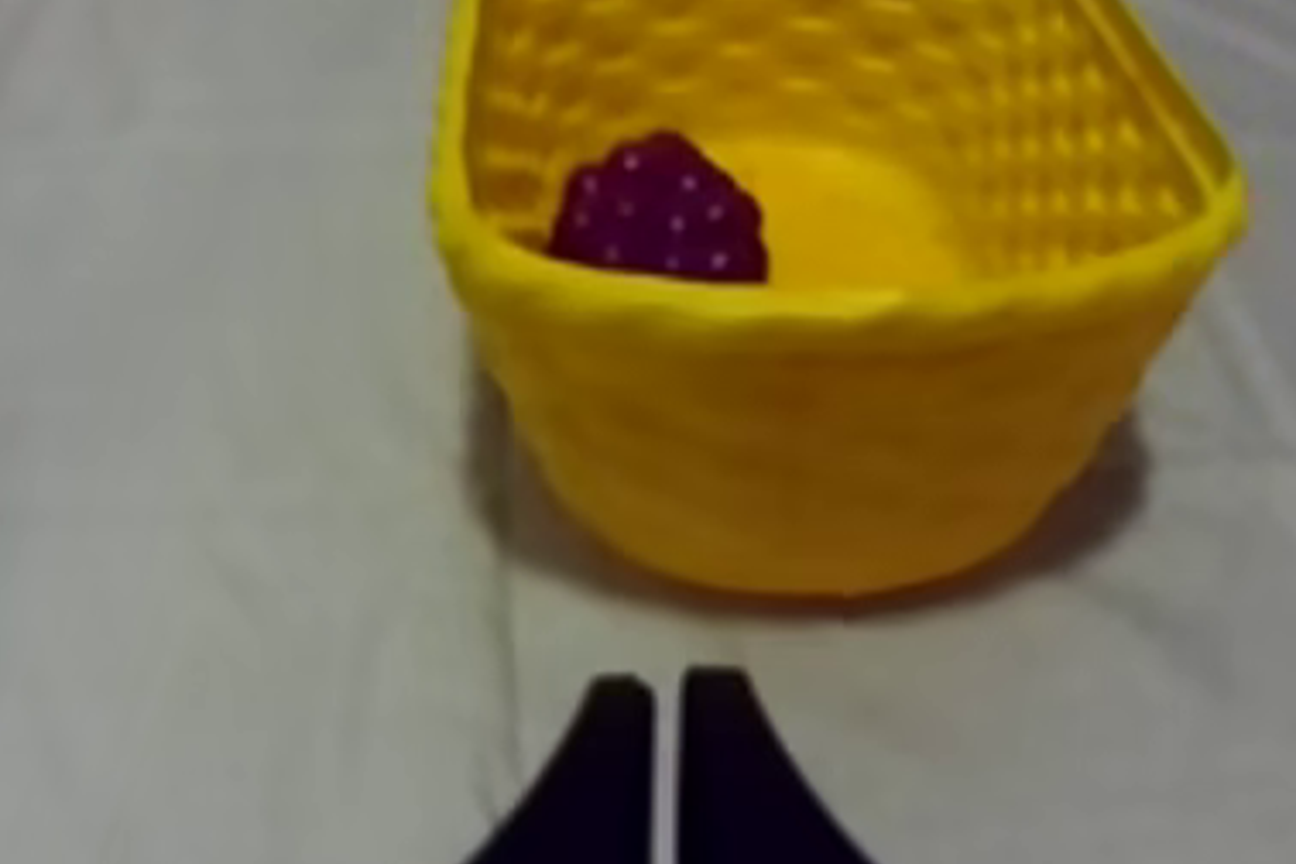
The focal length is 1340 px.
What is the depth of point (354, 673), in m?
0.305
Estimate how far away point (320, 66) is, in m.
0.485
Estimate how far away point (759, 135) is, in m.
0.445
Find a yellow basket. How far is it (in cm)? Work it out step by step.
Position in the image: (848, 416)
Opposite edges: (429, 195), (1218, 261)
Size in the image = sqrt((1218 - 429)^2 + (261 - 195)^2) = 792 px
Physical size: about 15.7 cm
Depth = focal length * physical size / size in the image = 1340 * 15.7 / 792 = 26.6 cm
